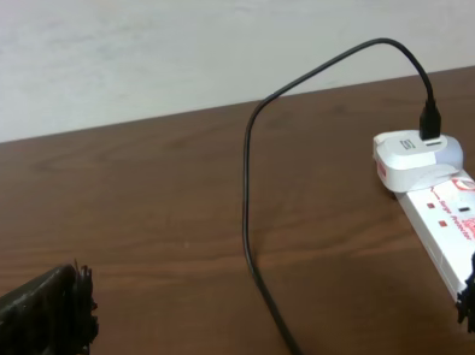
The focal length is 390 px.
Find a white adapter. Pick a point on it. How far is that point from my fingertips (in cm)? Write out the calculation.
Where the fingertips would meet: at (269, 297), depth ≈ 9.5 cm
White adapter: at (416, 163), depth ≈ 34.1 cm
Forward = object depth − fingertip depth = 34.1 − 9.5 = 24.6 cm
Right of the fingertips ≈ 12.8 cm
Down from the fingertips ≈ -2.7 cm
Total distance = √(forward² + right² + down²) = √(24.6² + 12.8² + (-2.7)²) = 27.9 cm
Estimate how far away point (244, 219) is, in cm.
37.2
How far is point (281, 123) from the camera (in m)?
0.544
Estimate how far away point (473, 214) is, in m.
0.304
